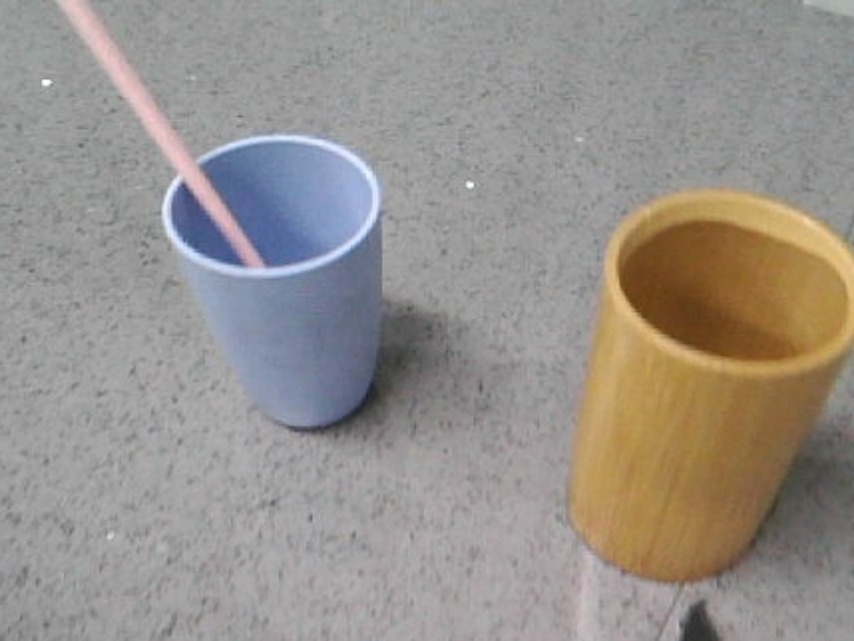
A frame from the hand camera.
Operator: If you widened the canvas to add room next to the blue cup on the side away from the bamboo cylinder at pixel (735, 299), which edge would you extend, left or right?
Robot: Left.
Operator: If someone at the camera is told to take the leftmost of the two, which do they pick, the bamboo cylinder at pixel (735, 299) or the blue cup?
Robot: The blue cup.
